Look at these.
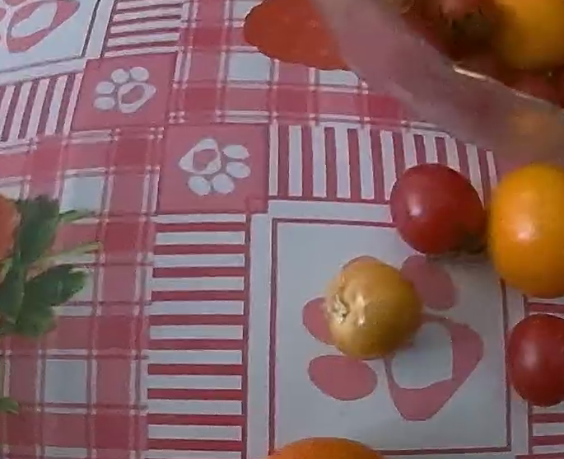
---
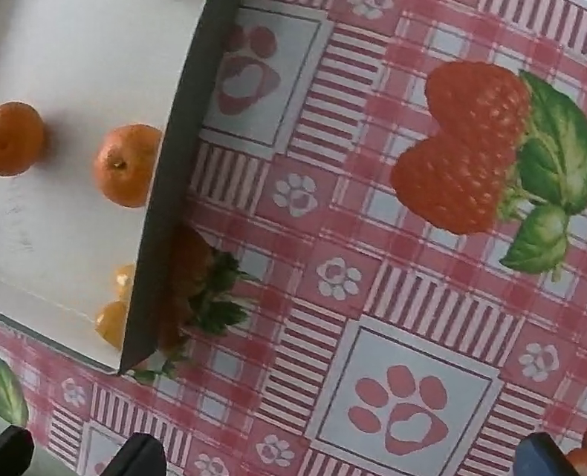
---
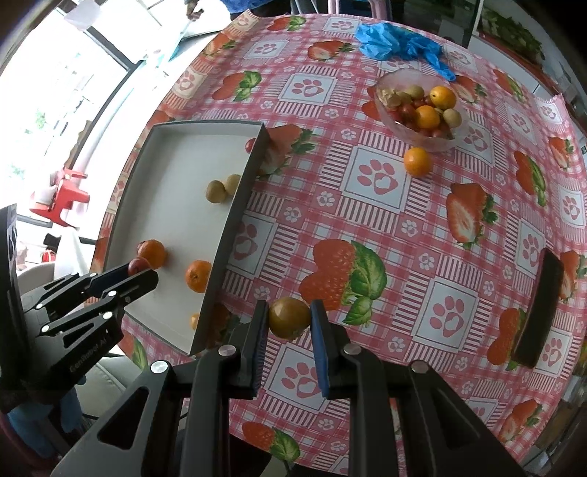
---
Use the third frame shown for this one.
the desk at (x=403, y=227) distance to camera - 0.23 metres.
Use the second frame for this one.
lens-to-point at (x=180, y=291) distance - 0.22 metres.
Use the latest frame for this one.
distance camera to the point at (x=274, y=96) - 0.29 metres.
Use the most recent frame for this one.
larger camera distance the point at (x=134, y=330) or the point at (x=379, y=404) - The point at (x=134, y=330).
